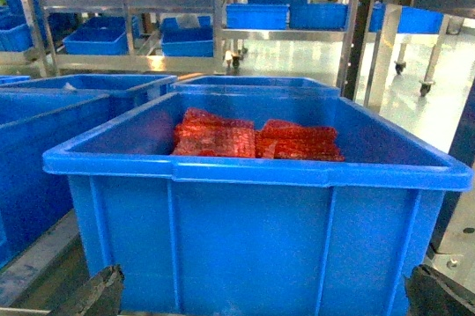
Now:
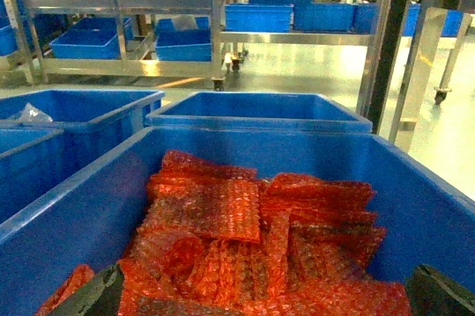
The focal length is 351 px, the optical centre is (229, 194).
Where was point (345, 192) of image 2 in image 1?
[317, 133]
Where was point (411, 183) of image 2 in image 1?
[356, 118]
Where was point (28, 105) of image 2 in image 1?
[67, 83]
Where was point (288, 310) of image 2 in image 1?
hidden
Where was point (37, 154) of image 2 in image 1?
[94, 107]
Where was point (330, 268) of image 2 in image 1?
hidden
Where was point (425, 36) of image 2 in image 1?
[387, 26]
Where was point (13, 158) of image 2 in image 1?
[82, 107]
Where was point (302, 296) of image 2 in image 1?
hidden
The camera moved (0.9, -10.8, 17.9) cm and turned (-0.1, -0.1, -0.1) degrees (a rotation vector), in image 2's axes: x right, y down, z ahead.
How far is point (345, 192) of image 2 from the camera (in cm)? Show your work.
In image 1: (317, 133)
Lens distortion: small
Corrected for the turn = (317, 133) rotated by (0.1, 0.1, 0.1) degrees = (318, 132)
Disparity in y = 132 - 192 = -60 px
Pixels from centre = 132 - 194 = -62 px
Depth = (focal length * move down - pixels from centre * move ahead) / disparity = (351 * (-10.8) - (-62) * 17.9) / (-60) = (-3790.8 - (-1109.8)) / (-60) = -2681 / (-60) = 44.7 cm
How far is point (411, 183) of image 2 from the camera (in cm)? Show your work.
In image 1: (356, 118)
Lens distortion: small
Corrected for the turn = (356, 118) rotated by (0.1, 0.1, 0.1) degrees = (357, 118)
Disparity in y = 118 - 183 = -65 px
Pixels from centre = 118 - 194 = -76 px
Depth = (focal length * move down - pixels from centre * move ahead) / disparity = (351 * (-10.8) - (-76) * 17.9) / (-65) = (-3790.8 - (-1360.4)) / (-65) = -2430.4 / (-65) = 37.4 cm
